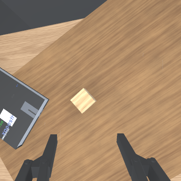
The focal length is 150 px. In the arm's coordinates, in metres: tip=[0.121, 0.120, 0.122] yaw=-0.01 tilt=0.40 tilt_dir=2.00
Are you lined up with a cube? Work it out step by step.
Cube: pixel (83, 100)
Spot straight below the gripper: (94, 120)
Offset right in the picture ~ -0.019 m
Offset up in the picture ~ 0.043 m
Picture right, in the arm's axes = (cos(yaw), sin(yaw)) = (cos(-0.01), sin(-0.01)) = (1.000, -0.010)
Picture up, in the arm's axes = (-sin(yaw), cos(yaw)) = (0.010, 1.000)
Move = offset right * picture right + offset up * picture up = -0.019 * (1.000, -0.010) + 0.043 * (0.010, 1.000) = (-0.019, 0.043) m
Target = tip + move = (0.121, 0.120) + (-0.019, 0.043) = (0.102, 0.163) m
Length of the move = sqrt((-0.019)**2 + 0.043**2) = 0.047 m
Lined up (within 0.02 m)? 0.047 >= 0.02, so no
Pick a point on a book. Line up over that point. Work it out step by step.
Book: pixel (2, 103)
Spot straight below the gripper: (94, 120)
Offset right in the picture ~ -0.198 m
Offset up in the picture ~ 0.039 m
Picture right, in the arm's axes = (cos(yaw), sin(yaw)) = (cos(-0.01), sin(-0.01)) = (1.000, -0.010)
Picture up, in the arm's axes = (-sin(yaw), cos(yaw)) = (0.010, 1.000)
Move = offset right * picture right + offset up * picture up = -0.198 * (1.000, -0.010) + 0.039 * (0.010, 1.000) = (-0.198, 0.041) m
Target = tip + move = (0.121, 0.120) + (-0.198, 0.041) = (-0.077, 0.161) m
Length of the move = sqrt((-0.198)**2 + 0.041**2) = 0.202 m
Lined up already (within 0.02 m)? 0.202 >= 0.02, so no
